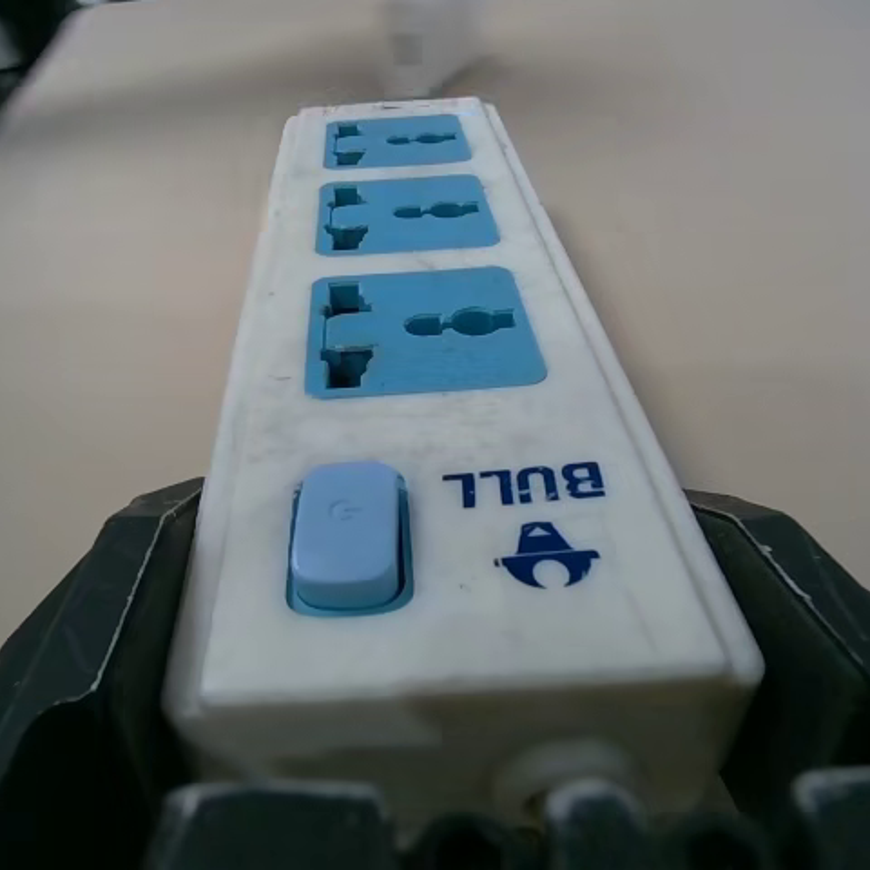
For a two-finger grasp, how wide is the blue button at pixel [345, 535]? Answer in a sentence.
Answer: The breadth of the blue button at pixel [345, 535] is about 1.0 cm.
Distance from the power strip at pixel [459, 602] to the blue button at pixel [345, 535]? Answer in a sentence.
Answer: The direct distance between the blue button at pixel [345, 535] and the power strip at pixel [459, 602] works out to 1.3 cm.
What is the depth value of the blue button at pixel [345, 535]? Answer in a sentence.
Answer: From where the picture was taken, the blue button at pixel [345, 535] is about 7.0 cm away.
